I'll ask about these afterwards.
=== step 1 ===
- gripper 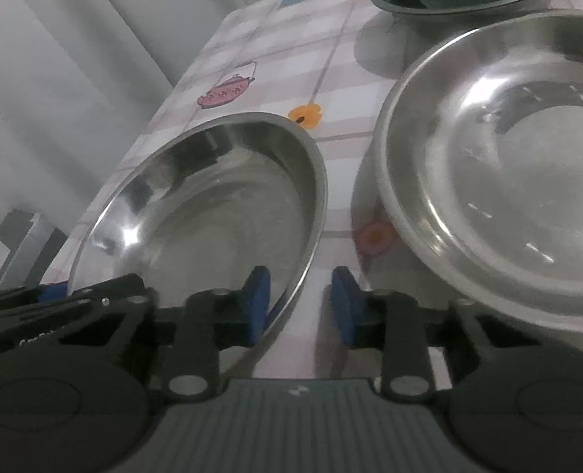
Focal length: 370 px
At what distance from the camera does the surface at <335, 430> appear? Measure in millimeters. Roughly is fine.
51 millimetres.
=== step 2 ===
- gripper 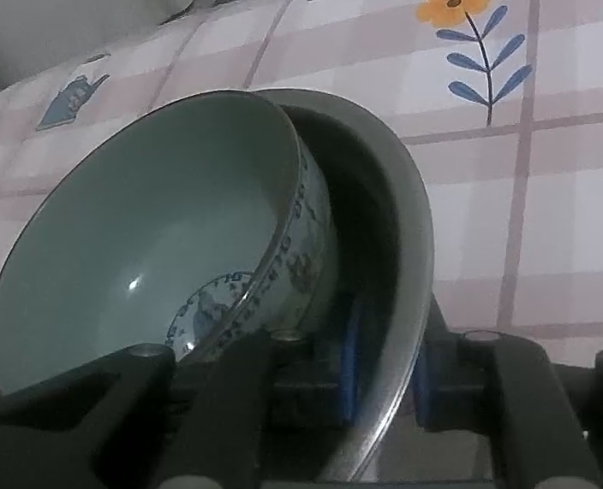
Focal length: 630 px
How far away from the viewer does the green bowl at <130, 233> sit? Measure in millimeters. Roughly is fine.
206 millimetres.
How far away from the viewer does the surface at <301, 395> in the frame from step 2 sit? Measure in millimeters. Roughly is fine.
94 millimetres.
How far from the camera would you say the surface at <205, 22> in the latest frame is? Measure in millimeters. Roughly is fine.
397 millimetres.
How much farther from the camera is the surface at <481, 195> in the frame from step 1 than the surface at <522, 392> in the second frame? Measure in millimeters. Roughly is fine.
86 millimetres.
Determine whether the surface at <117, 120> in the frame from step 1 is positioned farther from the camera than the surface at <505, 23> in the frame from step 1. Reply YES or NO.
YES.
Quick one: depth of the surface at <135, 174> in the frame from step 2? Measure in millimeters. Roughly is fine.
204 millimetres.
